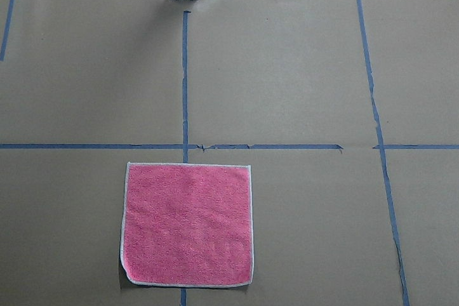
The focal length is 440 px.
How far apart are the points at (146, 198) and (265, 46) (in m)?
0.44
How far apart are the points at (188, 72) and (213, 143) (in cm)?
18.2
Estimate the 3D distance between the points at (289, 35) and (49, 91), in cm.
54.1
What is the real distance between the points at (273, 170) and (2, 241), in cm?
53.6
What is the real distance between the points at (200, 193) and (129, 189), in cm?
13.8
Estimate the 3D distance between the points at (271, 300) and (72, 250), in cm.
37.4
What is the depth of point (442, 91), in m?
0.94
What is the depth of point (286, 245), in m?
0.83
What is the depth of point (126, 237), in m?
0.83
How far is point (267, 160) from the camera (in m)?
0.89
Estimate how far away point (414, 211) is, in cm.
85.4
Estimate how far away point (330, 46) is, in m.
0.99
